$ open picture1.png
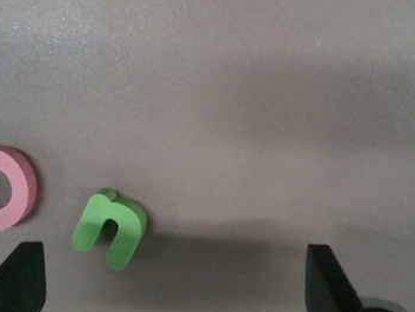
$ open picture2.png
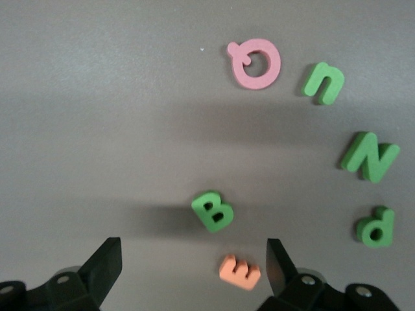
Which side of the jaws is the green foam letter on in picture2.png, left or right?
right
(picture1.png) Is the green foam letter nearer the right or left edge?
left
